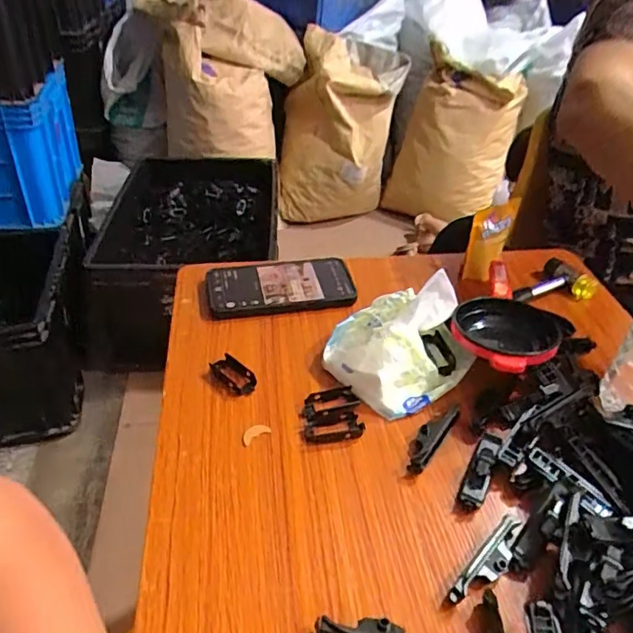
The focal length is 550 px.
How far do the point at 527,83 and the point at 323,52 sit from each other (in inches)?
26.44

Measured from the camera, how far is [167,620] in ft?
1.130

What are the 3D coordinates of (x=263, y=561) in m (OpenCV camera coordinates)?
(-0.037, 0.169, 0.378)

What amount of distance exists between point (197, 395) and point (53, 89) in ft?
4.436

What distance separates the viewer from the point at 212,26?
1.466 metres

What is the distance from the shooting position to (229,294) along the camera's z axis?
593 millimetres

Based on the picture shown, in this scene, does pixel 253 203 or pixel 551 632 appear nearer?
pixel 551 632

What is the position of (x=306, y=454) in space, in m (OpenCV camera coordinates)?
(-0.008, 0.113, 0.448)

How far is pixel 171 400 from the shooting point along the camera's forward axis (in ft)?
1.599

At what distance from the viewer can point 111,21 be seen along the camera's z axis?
5.674 feet

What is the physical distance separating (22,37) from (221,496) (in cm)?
181.5

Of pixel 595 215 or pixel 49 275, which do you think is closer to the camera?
pixel 595 215

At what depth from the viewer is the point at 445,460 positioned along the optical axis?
0.448 meters

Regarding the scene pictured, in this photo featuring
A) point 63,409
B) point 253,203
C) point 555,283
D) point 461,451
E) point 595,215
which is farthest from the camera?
point 253,203

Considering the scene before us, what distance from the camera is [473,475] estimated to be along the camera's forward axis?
0.423m

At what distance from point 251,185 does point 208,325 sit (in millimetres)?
1153

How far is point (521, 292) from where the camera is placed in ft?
1.963

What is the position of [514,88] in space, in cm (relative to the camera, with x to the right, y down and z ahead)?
(61.2, -70.4, 168.9)

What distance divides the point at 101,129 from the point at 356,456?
7.085 feet

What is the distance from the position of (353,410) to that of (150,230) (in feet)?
3.912

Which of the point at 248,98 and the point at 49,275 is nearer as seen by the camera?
the point at 49,275

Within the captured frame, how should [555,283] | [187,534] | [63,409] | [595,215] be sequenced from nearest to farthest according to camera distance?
[187,534] < [555,283] < [595,215] < [63,409]

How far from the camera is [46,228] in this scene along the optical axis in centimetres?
142.3
